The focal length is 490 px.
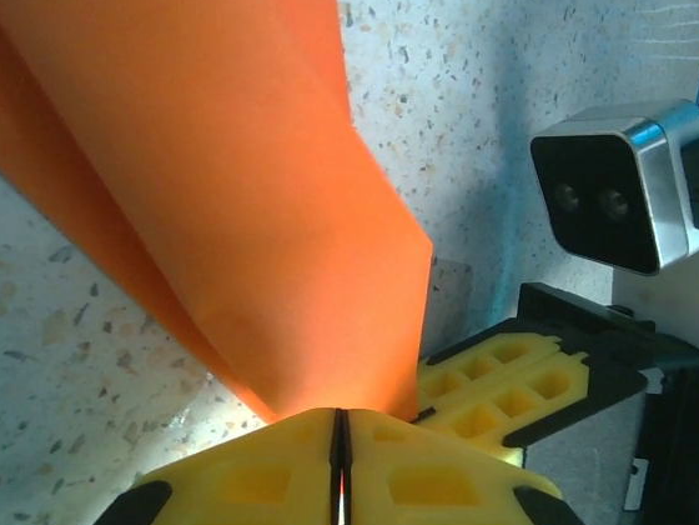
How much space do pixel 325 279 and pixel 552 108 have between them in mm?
149

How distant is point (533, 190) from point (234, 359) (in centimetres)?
15.6

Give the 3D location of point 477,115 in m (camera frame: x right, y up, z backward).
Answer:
(0.041, 0.047, -0.155)

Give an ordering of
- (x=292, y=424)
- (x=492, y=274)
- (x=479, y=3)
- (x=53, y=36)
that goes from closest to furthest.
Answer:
(x=53, y=36)
(x=292, y=424)
(x=479, y=3)
(x=492, y=274)

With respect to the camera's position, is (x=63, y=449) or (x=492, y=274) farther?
(x=492, y=274)

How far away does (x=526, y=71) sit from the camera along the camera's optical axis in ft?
0.574

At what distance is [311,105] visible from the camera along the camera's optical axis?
0.094m

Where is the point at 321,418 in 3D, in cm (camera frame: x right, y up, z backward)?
(-0.5, -2.7, -8.3)

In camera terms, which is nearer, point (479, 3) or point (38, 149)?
point (38, 149)

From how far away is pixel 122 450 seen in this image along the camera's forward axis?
0.085 meters

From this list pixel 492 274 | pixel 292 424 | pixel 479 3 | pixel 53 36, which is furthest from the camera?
pixel 492 274

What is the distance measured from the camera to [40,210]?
0.067 m

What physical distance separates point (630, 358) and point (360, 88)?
0.099 metres

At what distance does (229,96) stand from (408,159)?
0.063 m

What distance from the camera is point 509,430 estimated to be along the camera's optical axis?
0.117 meters

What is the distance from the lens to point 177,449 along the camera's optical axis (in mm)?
94

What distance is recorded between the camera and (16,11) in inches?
2.30

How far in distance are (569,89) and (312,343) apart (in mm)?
175

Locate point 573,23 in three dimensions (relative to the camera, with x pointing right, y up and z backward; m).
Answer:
(0.093, 0.099, -0.200)

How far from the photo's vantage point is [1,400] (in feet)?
0.224

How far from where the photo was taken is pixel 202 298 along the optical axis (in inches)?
3.52

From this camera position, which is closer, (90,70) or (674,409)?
(90,70)

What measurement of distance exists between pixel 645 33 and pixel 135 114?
0.320 m
